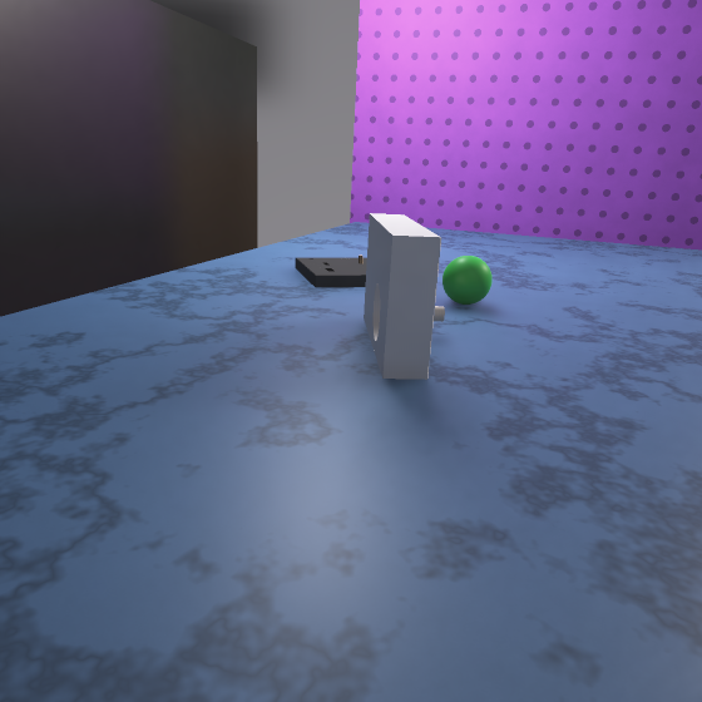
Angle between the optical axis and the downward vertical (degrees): 72
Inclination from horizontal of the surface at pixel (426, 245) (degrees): 90
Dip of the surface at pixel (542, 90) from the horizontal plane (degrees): 90
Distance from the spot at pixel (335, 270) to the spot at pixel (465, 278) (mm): 143
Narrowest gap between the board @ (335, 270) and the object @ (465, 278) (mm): 59
